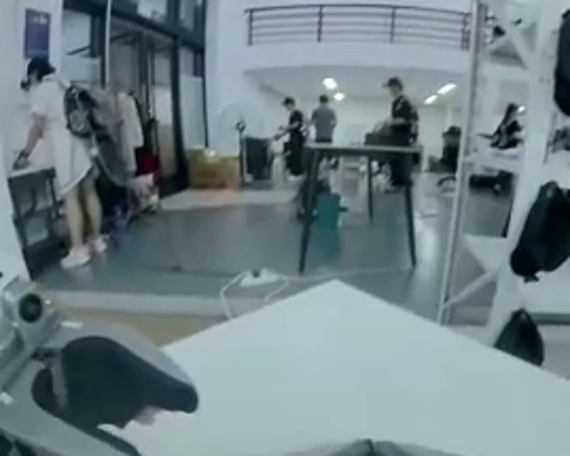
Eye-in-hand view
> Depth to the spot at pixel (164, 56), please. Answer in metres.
~4.530 m
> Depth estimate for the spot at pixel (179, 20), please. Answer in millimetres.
~4527 mm
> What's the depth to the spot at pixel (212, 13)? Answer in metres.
~4.913 m
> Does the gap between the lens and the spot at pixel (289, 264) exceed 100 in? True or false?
false
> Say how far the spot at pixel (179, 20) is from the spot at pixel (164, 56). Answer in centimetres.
~59.4 cm
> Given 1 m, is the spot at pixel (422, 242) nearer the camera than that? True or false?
false
